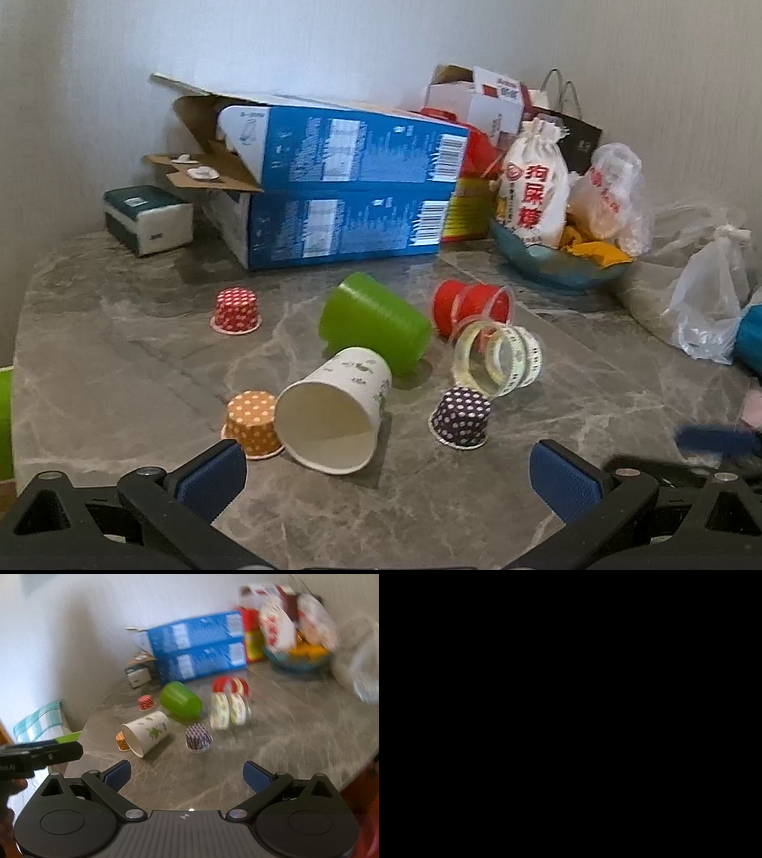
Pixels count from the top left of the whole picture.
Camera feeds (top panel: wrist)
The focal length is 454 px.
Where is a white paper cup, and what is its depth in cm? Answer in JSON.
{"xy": [336, 408], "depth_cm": 28.2}
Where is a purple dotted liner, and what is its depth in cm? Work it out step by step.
Position in the image: (461, 418)
Endpoints: (452, 448), (470, 389)
Apparent size = √((470 - 452)² + (448 - 389)²) = 62 px
True size ≈ 5.0 cm
Distance from the camera = focal length × true size / apparent size = 454 × 5.0 / 62 = 36.6 cm
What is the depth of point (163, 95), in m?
0.559
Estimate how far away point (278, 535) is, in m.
0.254
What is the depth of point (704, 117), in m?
0.722
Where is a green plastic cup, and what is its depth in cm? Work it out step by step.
Position in the image: (376, 324)
Endpoints: (323, 306), (430, 342)
Apparent size = √((430 - 323)² + (342 - 306)²) = 113 px
True size ≈ 9.9 cm
Distance from the camera = focal length × true size / apparent size = 454 × 9.9 / 113 = 39.8 cm
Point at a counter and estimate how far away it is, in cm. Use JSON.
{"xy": [102, 348], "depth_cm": 36.9}
